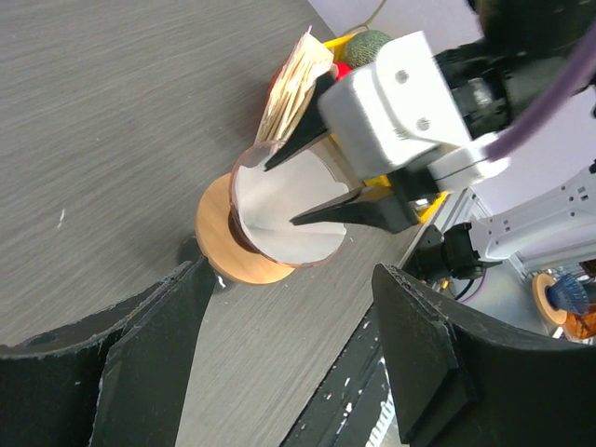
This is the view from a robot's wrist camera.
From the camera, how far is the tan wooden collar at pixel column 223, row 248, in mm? 341 millimetres or so.
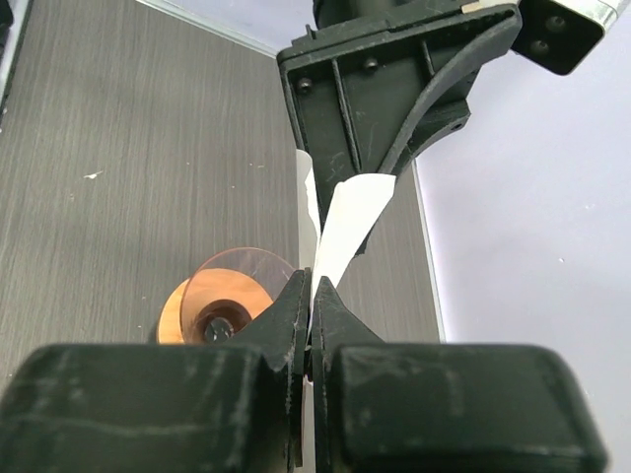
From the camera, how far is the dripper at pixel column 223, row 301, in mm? 375 millimetres or so.
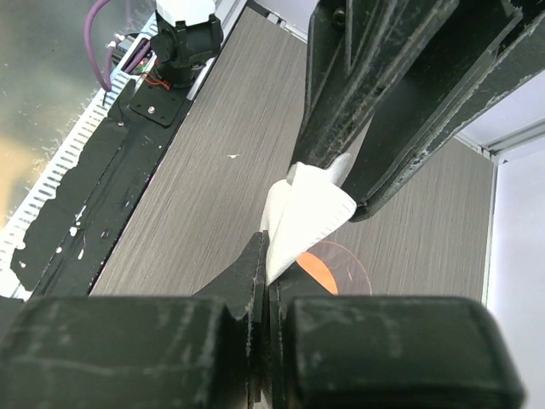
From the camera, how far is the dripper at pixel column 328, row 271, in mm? 423 millimetres or so.
